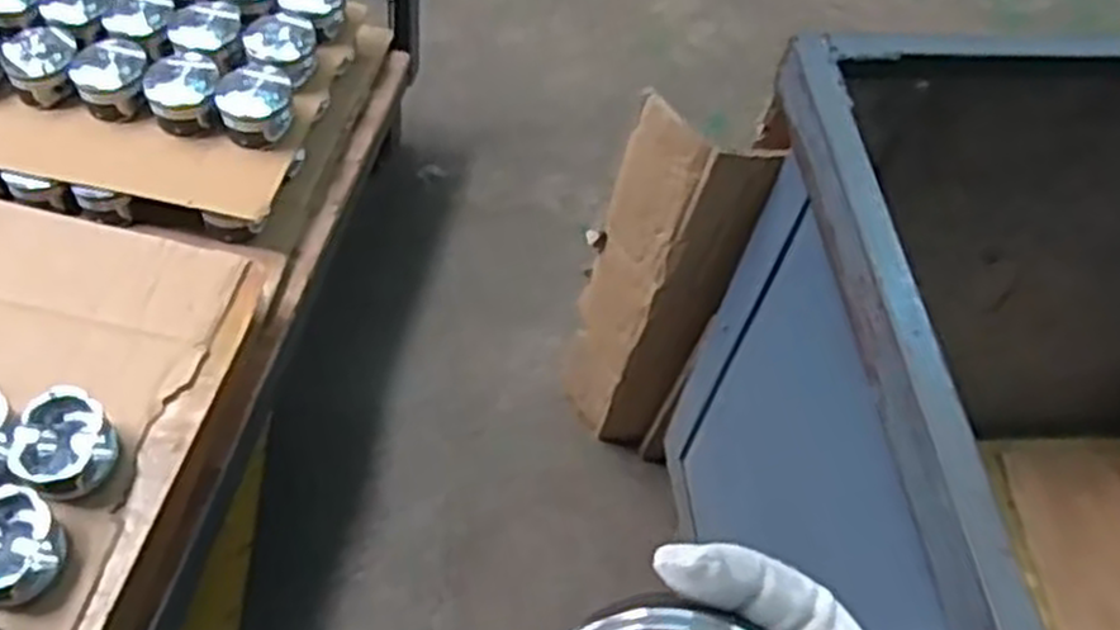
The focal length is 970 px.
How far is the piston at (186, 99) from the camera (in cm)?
112.6
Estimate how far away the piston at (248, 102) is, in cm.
111.1
